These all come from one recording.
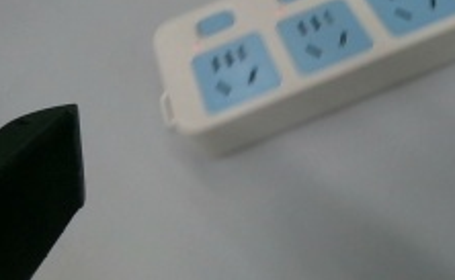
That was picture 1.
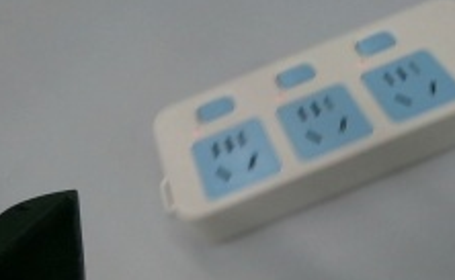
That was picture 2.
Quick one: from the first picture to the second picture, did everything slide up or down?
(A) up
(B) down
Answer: (B)
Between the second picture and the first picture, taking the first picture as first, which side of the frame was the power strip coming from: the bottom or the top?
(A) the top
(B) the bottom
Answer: (A)
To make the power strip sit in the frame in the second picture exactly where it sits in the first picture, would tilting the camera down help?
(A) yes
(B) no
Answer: (A)
